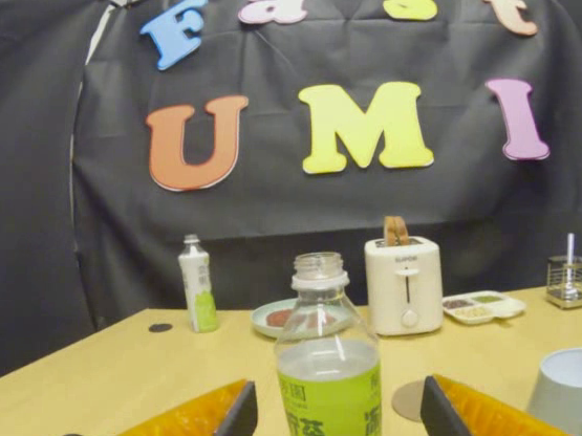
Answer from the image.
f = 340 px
Check whether the camera can see a snack tray. -> Yes.
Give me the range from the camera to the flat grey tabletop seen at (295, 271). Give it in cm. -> Not in view.
does point (378, 109) exceed 40 cm in distance from the camera -> Yes.
Locate the wooden table and estimate the distance from the camera (cm). -> (82, 397), 30.9 cm
